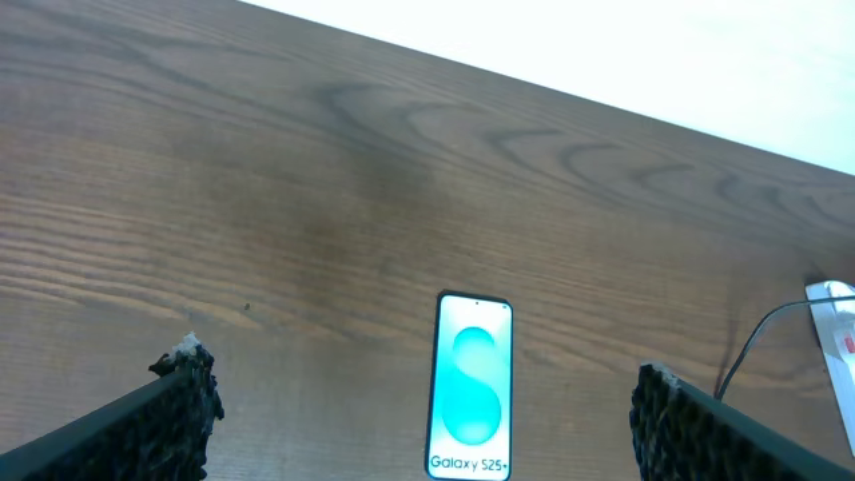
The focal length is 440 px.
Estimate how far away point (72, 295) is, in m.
0.337
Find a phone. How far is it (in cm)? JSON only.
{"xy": [468, 452], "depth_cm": 37.4}
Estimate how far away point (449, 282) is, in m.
0.428
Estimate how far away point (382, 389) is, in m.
0.375
